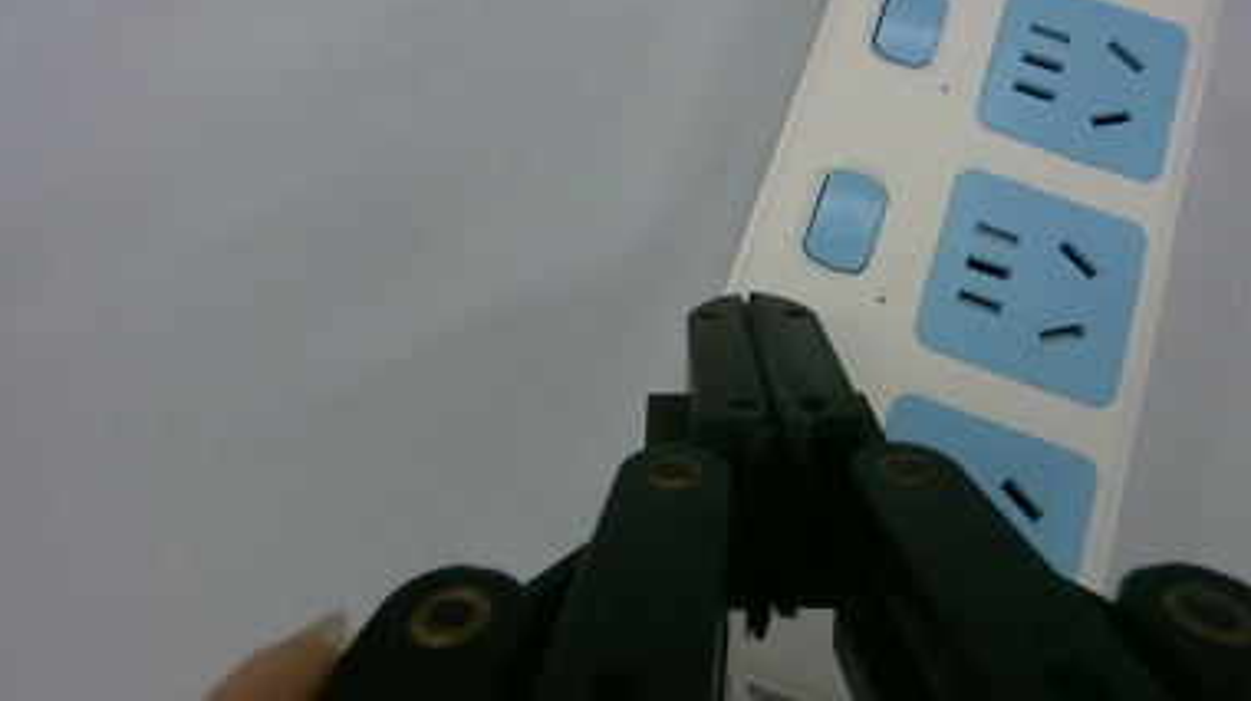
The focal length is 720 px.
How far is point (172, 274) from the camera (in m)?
0.150
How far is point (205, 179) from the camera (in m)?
0.155
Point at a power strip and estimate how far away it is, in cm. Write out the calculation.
Position in the image: (966, 215)
Opposite edges: (767, 173), (1168, 252)
Size in pixels = sqrt((1168 - 767)**2 + (252 - 173)**2) = 409 px
True size ~ 7.0 cm
Distance = focal length * true size / size in pixels = 720 * 7.0 / 409 = 12.3 cm
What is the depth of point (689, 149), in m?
0.161
